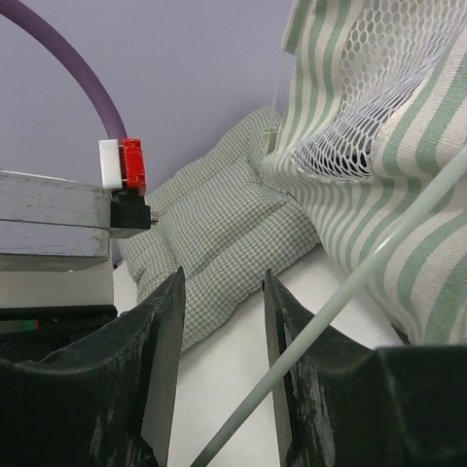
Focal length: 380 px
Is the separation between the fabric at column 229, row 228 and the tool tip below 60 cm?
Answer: Yes
